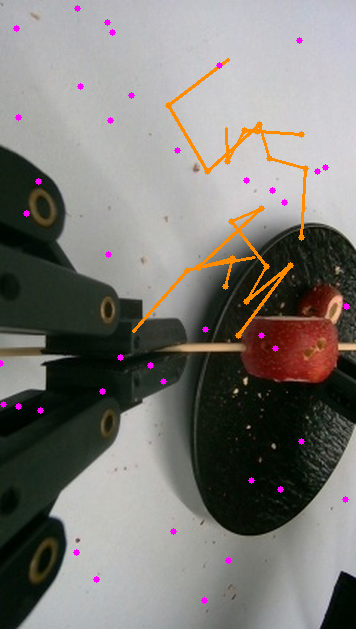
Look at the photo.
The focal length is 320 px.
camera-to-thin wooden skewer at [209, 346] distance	10.0 cm
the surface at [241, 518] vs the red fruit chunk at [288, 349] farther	The surface at [241, 518]
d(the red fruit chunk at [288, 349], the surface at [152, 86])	12.9 cm
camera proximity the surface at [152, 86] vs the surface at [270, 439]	The surface at [152, 86]
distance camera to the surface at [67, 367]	7.8 cm
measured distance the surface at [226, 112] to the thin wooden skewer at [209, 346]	13.9 cm
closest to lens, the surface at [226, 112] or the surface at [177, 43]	The surface at [177, 43]
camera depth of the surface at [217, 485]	18.0 cm
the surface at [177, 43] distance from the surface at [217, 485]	22.4 cm
